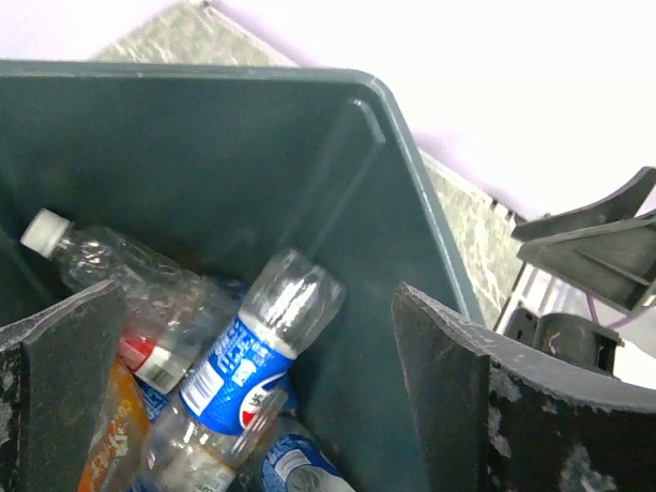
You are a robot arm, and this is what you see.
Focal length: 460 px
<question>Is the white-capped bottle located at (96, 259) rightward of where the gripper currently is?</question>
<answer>no</answer>
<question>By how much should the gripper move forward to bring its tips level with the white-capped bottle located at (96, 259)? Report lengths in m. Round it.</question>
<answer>0.12</answer>
